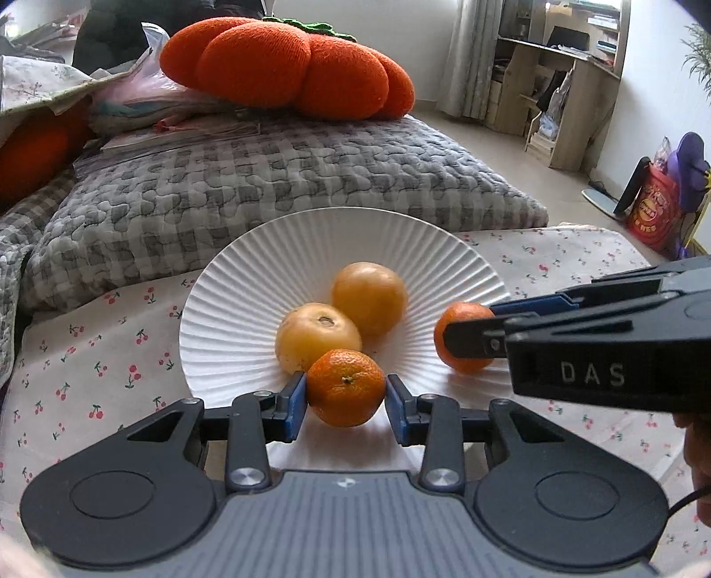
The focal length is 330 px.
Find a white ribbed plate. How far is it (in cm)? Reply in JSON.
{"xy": [267, 267], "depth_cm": 23.5}
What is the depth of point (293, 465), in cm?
13.4
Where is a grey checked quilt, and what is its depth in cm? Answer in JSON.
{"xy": [267, 178], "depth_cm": 27.3}
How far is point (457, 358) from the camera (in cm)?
15.5
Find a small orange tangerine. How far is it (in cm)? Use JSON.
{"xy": [347, 387], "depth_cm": 13.3}
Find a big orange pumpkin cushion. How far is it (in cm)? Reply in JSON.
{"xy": [285, 67], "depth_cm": 27.8}
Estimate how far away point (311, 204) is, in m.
0.28
